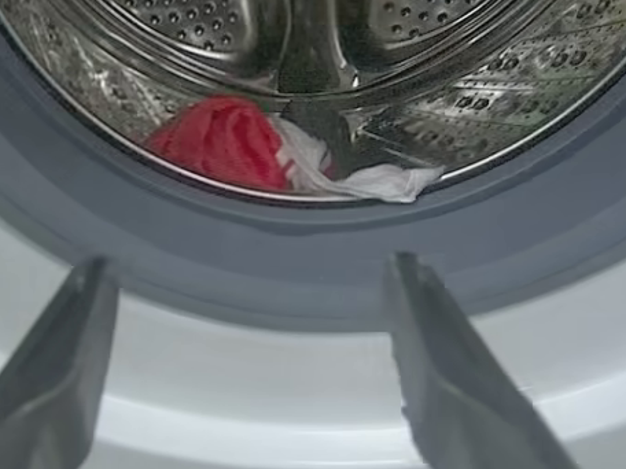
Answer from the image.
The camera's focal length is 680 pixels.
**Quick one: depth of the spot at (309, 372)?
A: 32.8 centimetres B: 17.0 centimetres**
A: 32.8 centimetres

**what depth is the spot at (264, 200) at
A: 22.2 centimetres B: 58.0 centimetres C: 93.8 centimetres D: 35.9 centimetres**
D: 35.9 centimetres

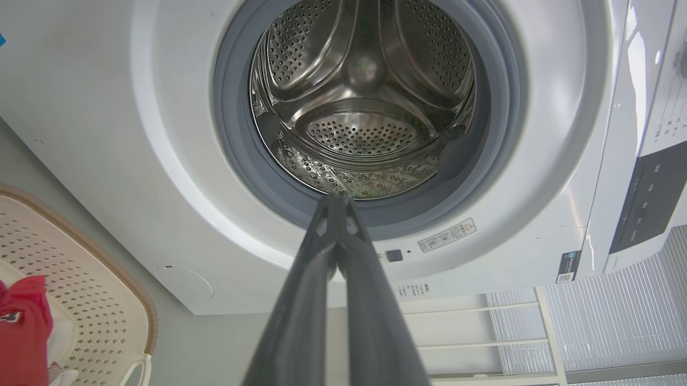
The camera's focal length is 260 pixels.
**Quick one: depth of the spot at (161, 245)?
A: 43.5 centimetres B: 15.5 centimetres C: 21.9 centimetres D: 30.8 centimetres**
A: 43.5 centimetres

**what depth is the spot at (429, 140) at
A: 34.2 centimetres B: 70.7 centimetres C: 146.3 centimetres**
B: 70.7 centimetres

